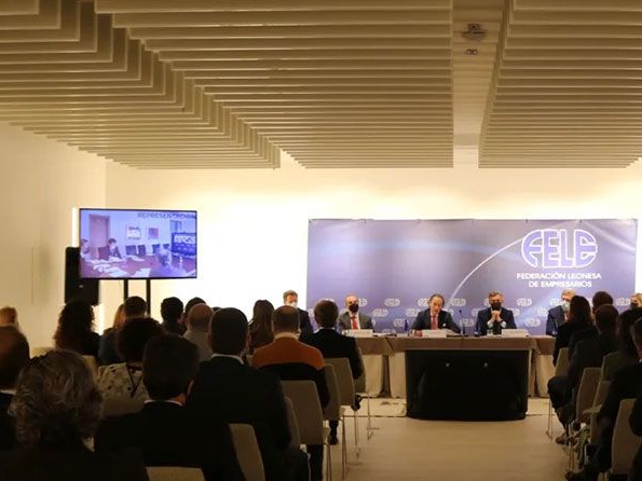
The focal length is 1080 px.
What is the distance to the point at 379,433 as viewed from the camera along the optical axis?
30.4ft

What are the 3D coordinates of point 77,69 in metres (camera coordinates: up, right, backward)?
(1.24, -1.76, -8.09)

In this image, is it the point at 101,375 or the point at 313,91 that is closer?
the point at 101,375

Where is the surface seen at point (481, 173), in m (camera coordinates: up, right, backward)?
(0.98, 2.32, -15.43)

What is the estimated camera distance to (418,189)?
1549cm

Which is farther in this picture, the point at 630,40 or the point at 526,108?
the point at 526,108

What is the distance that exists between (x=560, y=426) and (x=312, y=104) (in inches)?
142

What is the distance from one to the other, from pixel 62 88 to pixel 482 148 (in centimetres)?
525

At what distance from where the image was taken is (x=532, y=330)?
1468 centimetres

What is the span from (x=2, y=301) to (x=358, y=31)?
21.3 feet

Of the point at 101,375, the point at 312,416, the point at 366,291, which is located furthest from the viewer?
the point at 366,291

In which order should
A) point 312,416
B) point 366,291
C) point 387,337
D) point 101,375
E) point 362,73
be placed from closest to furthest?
point 101,375
point 312,416
point 362,73
point 387,337
point 366,291

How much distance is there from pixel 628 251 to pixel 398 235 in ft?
10.7

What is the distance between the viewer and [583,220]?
14.9 meters

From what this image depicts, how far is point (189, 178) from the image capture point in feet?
51.8

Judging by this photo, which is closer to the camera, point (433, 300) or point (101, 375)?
point (101, 375)

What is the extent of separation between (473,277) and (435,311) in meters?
3.35

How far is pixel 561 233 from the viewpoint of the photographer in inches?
587

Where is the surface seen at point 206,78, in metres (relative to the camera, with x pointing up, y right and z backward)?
(1.25, -0.87, -8.51)

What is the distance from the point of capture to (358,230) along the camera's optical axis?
15.3m

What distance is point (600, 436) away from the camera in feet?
17.8

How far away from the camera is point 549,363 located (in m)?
11.3

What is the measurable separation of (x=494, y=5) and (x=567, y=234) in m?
7.06
